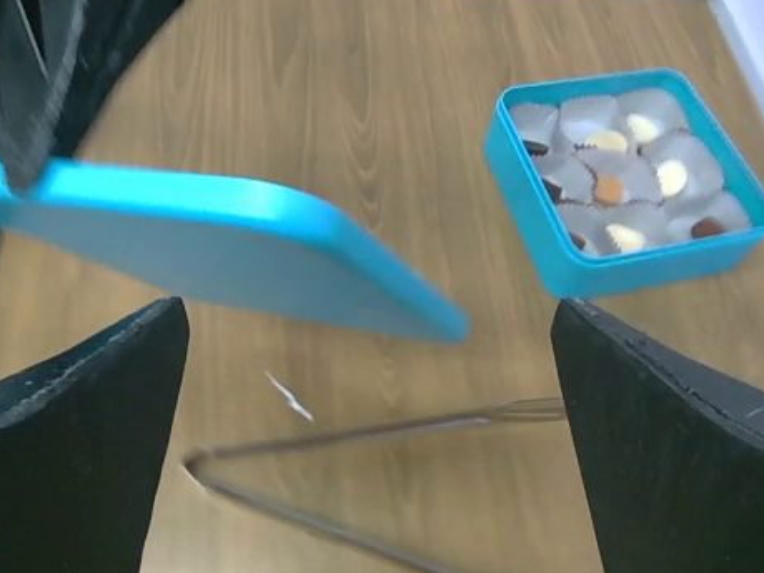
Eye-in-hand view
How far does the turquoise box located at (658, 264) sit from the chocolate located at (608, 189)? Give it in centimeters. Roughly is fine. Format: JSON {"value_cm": 9}
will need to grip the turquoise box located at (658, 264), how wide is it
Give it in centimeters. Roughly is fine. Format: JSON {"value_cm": 21}
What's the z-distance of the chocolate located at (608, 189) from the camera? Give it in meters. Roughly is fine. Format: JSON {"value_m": 0.59}
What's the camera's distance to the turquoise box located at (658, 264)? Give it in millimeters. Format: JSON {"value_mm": 552}
